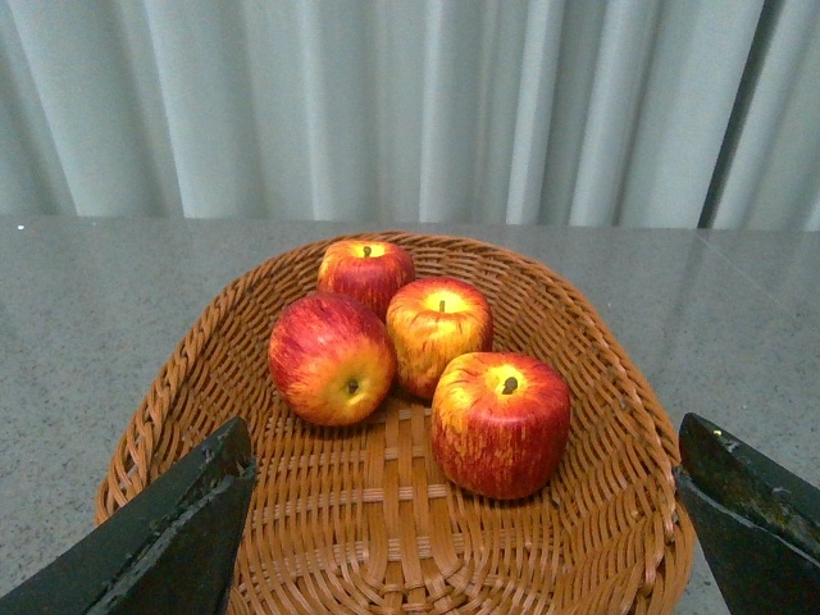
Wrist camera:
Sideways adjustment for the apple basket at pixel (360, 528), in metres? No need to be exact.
0.03 metres to the left, roughly.

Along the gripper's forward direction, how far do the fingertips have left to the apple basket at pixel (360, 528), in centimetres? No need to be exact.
The apple basket at pixel (360, 528) is 8 centimetres ahead.

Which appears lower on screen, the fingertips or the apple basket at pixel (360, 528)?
The apple basket at pixel (360, 528) is lower in the 2D image.

